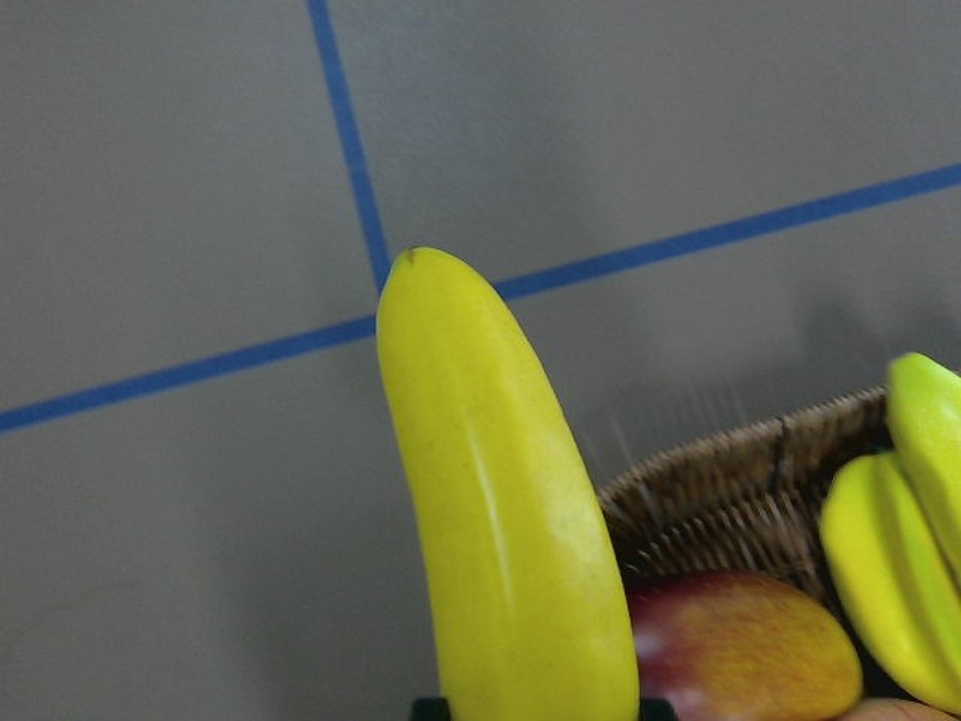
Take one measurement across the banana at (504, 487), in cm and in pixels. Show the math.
Real size ≈ 4.3 cm
Edge pixels: (415, 505), (586, 472)
Size in pixels = √((586 - 415)² + (505 - 472)²) = 174 px
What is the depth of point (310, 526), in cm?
33.7
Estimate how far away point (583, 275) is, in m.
0.343
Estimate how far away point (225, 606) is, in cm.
33.5
